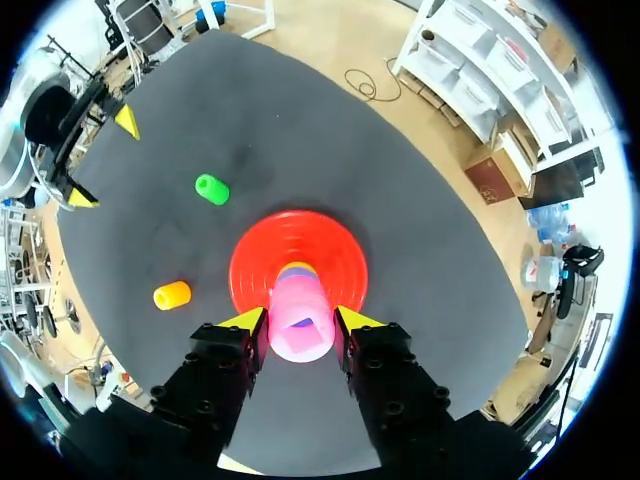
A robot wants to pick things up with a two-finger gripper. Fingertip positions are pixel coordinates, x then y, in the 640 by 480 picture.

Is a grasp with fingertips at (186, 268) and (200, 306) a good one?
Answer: No

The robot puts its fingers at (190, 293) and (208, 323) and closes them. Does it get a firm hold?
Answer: No

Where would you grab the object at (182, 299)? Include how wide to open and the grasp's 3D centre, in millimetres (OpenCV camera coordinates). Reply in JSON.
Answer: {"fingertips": [[168, 276], [181, 312]], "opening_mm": 51, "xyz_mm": [-176, 80, 231]}

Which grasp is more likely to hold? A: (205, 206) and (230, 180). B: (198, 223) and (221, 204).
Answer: A

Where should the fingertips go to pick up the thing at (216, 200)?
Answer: [[205, 207], [225, 175]]

